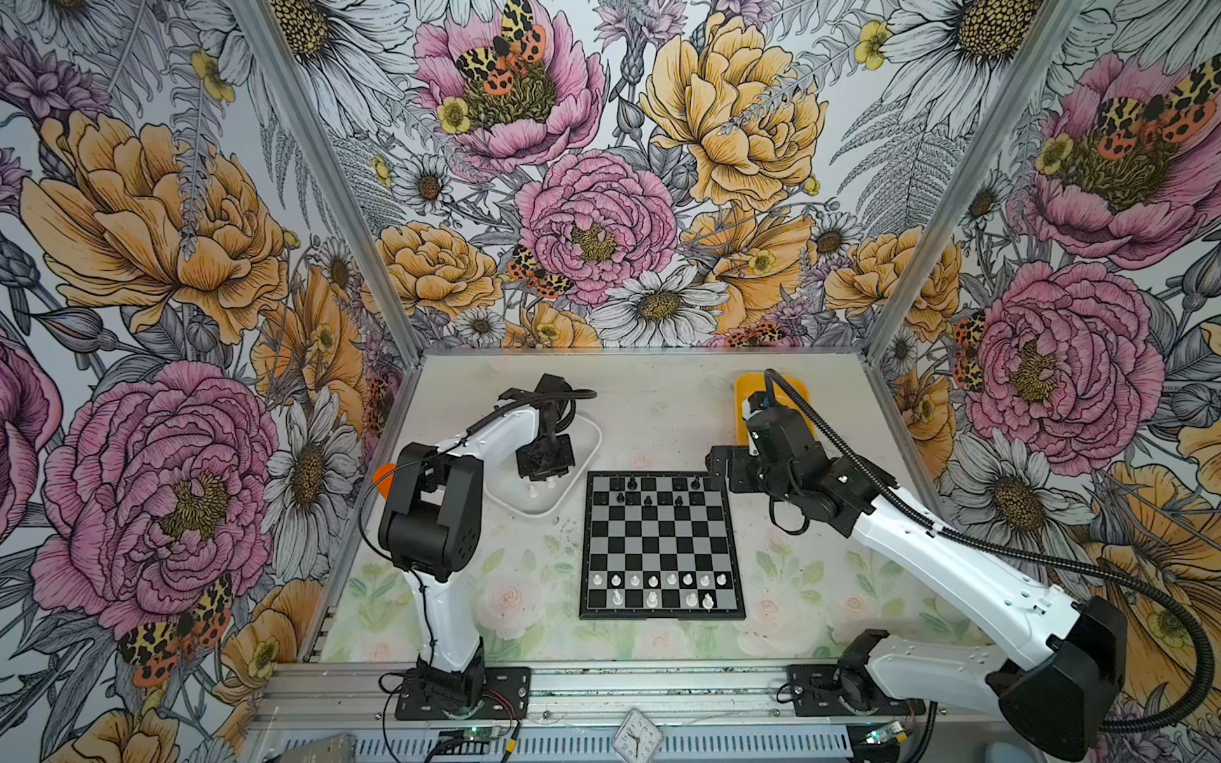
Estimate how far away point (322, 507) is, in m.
0.91
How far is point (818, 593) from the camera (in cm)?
85.6
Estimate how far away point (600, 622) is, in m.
0.82
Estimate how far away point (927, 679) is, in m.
0.56
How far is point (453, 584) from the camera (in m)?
0.55
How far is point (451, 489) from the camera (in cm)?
51.8
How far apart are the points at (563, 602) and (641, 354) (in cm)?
65.8
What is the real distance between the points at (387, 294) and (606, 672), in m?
0.92
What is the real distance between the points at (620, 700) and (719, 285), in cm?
86.0
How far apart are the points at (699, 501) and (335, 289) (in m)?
0.83
